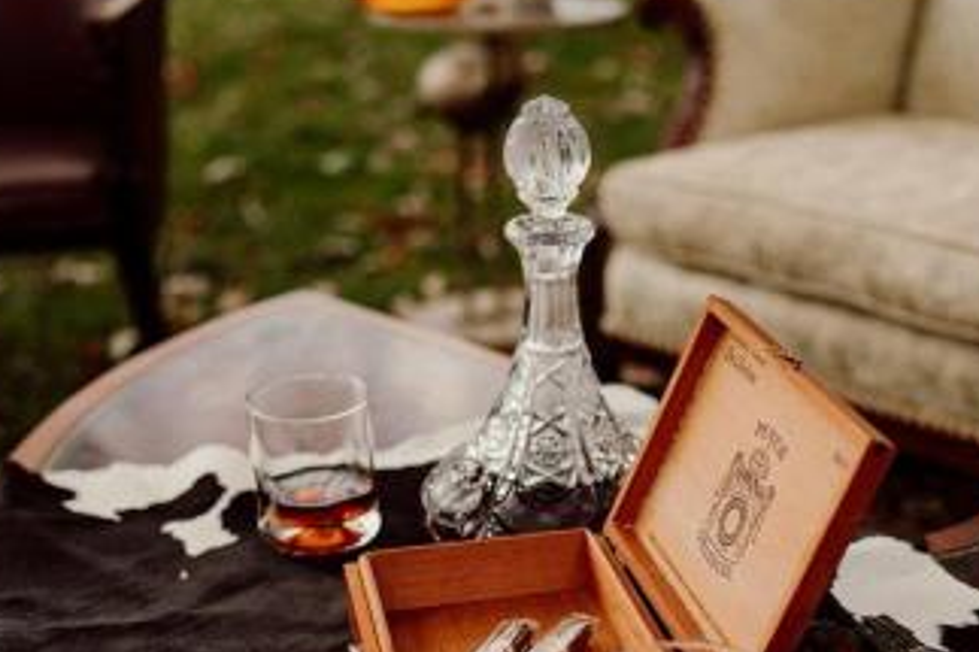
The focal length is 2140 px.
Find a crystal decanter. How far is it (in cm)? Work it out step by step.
Location: (547, 371)
Endpoints: (525, 532), (562, 104)
Size in pixels = √((562 - 525)² + (532 - 104)²) = 430 px
Physical size ≈ 24.0 cm
Depth = focal length · physical size / size in pixels = 2140 · 24.0 / 430 = 119.4 cm
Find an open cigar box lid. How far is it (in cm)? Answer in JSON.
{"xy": [744, 495], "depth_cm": 105.3}
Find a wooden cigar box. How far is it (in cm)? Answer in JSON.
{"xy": [644, 577], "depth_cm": 110.4}
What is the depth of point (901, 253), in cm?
174.9
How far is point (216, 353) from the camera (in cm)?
151.7
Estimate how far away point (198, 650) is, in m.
1.111
